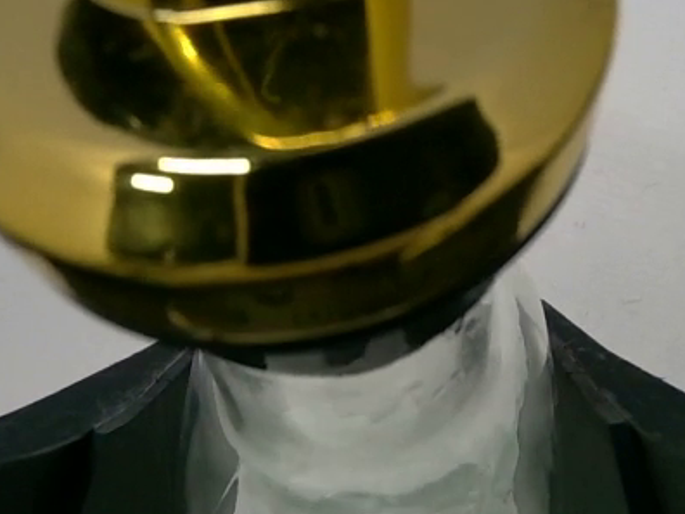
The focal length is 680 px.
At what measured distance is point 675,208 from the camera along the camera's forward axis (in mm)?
304

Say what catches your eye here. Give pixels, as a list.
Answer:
- tall clear bottle (388, 449)

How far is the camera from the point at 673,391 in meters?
0.088

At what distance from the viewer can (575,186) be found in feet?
1.046

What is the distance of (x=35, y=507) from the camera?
6.7 cm

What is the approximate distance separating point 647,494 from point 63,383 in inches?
13.18

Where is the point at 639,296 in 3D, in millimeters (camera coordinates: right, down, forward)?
(135, 18, 296)

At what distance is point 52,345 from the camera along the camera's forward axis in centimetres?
36.0

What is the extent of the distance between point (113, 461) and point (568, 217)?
0.273 meters

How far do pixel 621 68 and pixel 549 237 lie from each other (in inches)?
3.95

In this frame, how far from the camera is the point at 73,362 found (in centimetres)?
35.4

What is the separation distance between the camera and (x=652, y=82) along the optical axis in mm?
326

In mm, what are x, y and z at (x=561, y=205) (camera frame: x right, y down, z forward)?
(105, -25, 314)

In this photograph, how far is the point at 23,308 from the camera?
0.371 meters
